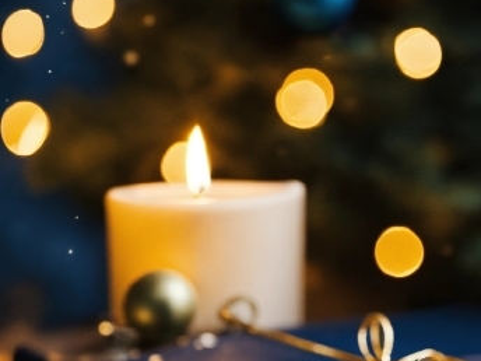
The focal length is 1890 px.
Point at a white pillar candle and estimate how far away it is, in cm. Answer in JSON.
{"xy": [213, 245], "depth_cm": 72.7}
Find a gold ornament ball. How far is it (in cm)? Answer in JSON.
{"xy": [160, 305], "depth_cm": 70.7}
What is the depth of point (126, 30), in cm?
78.7
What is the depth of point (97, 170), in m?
0.795
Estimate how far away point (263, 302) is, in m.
0.746
